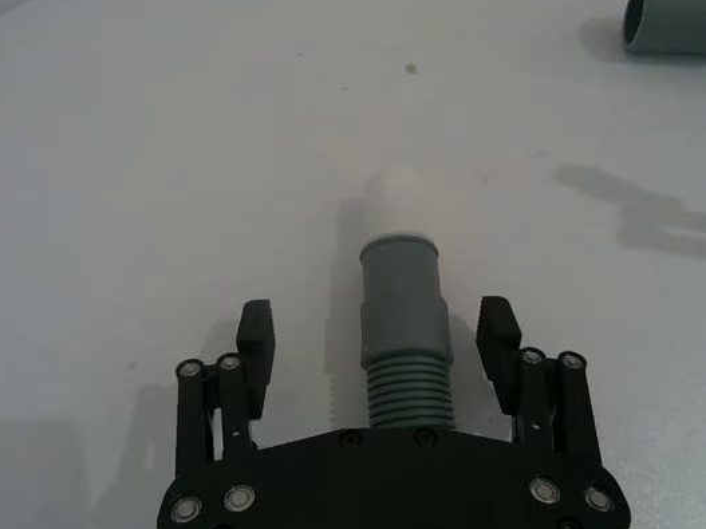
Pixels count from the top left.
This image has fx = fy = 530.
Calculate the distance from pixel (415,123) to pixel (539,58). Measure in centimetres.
6.9 centimetres.
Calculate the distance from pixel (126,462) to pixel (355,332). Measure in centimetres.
8.0 centimetres.
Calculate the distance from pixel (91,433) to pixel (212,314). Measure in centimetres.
5.1 centimetres.
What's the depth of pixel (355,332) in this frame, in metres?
0.175 metres.
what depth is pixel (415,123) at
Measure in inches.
8.2 inches.
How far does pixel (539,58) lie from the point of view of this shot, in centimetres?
22.8 centimetres.
